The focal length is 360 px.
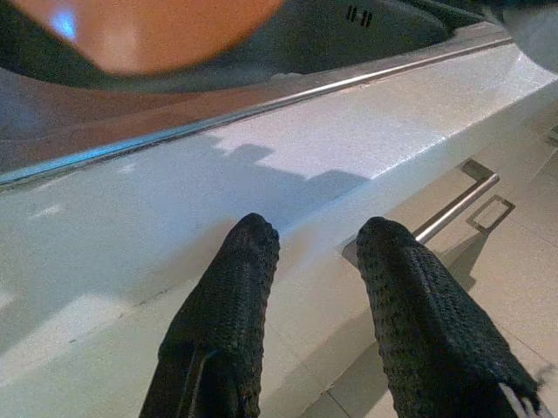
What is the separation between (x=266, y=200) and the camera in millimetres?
128

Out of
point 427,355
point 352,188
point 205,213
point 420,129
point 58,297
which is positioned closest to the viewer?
point 427,355

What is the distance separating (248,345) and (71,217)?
0.243ft

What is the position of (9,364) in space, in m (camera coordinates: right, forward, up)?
(-0.067, 0.086, -0.038)

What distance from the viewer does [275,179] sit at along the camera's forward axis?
136 millimetres

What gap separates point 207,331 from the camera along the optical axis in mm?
62

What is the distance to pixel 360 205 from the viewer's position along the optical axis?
15.9cm

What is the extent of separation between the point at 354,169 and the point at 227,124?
0.191 feet

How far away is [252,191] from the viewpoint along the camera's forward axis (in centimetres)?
12.9

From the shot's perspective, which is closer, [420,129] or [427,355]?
[427,355]

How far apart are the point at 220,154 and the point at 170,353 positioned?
8.9 cm

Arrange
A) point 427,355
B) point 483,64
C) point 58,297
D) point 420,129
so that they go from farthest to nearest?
point 483,64 > point 420,129 > point 58,297 > point 427,355

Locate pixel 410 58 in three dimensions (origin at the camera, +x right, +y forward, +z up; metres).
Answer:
(0.093, 0.258, 0.113)

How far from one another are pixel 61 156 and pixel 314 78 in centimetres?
14.1

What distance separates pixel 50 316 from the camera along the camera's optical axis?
9.2cm

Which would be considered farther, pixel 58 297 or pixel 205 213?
pixel 205 213

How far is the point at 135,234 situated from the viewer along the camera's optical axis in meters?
0.11

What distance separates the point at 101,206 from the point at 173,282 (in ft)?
0.11

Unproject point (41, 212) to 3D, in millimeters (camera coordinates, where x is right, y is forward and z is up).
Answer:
(-71, 103, 0)

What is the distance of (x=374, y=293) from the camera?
0.09 meters

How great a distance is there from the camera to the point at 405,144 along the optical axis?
0.18 metres

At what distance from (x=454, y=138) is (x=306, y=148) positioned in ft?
0.35
